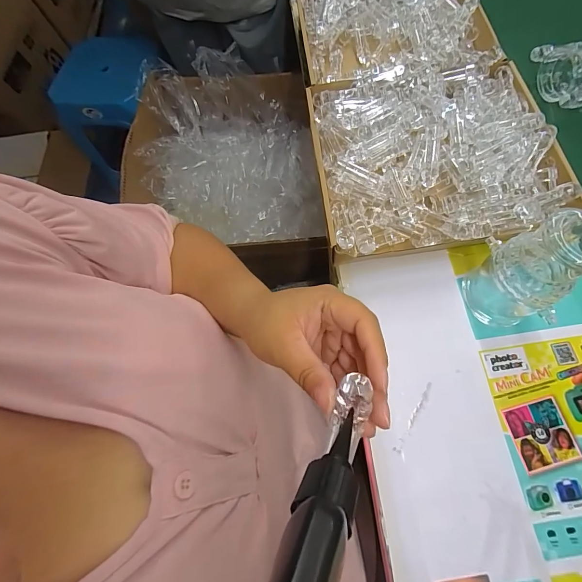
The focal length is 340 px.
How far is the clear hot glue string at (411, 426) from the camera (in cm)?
36.6
